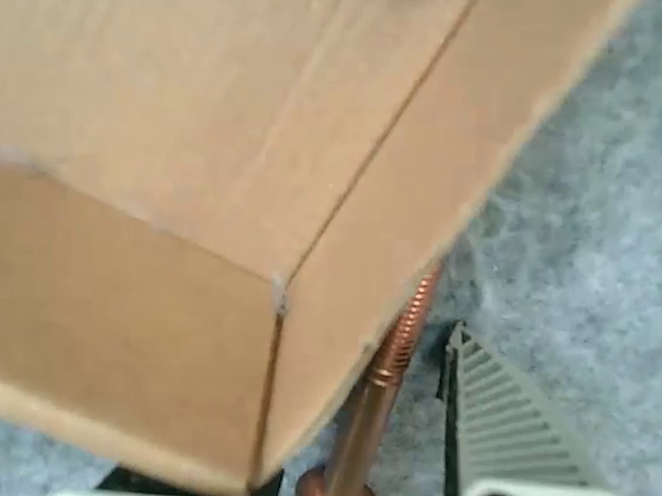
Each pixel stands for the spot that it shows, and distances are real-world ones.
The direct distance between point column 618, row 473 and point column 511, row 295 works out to 6.4 centimetres.
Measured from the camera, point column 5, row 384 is 6.3 centimetres away.
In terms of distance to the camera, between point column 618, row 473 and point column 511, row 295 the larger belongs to point column 618, row 473.
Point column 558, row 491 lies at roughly 7.6 centimetres from the camera.
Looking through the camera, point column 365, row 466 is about 12.3 centimetres away.
